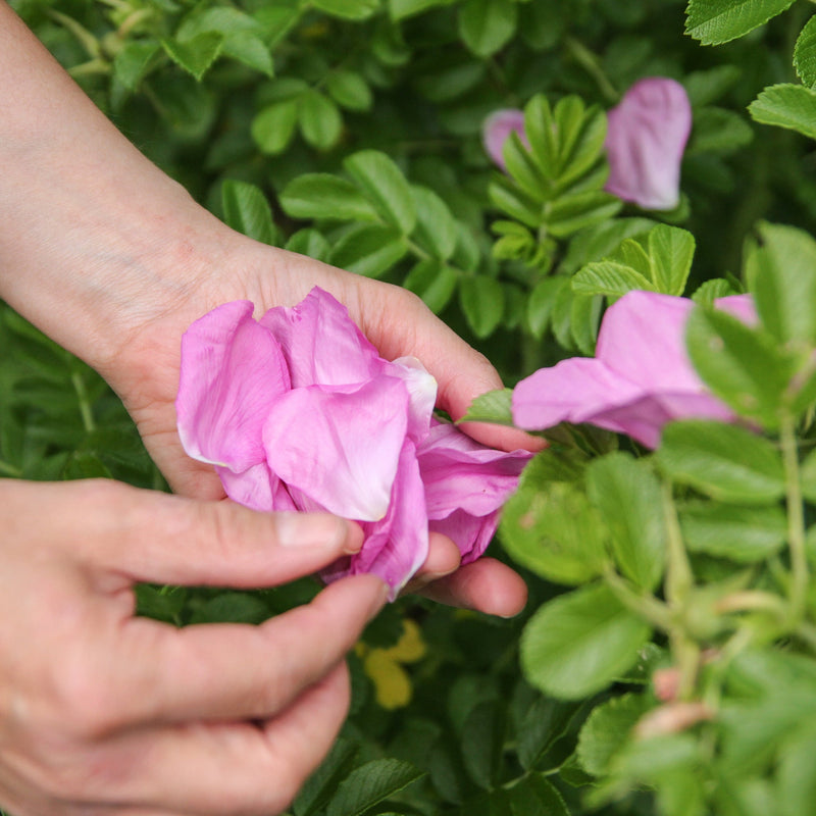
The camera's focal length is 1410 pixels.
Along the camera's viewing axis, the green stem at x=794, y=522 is 12.7 inches out.
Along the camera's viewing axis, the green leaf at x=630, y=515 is 13.3 inches out.
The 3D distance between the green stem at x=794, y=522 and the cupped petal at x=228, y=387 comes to 7.6 inches.
